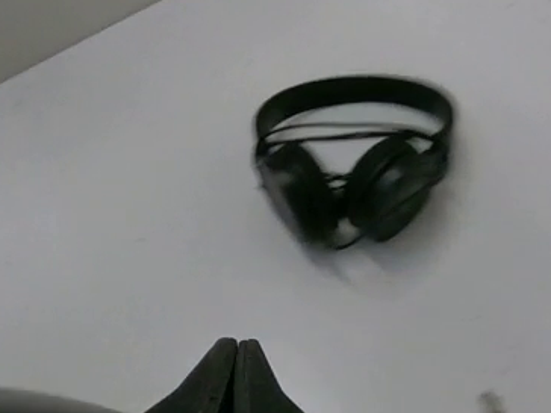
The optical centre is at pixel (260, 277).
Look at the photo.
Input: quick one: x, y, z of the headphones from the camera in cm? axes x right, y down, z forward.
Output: (7.7, -5.1, 36.9)
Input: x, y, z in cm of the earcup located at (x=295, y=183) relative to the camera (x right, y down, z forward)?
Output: (2.3, -6.0, 38.5)
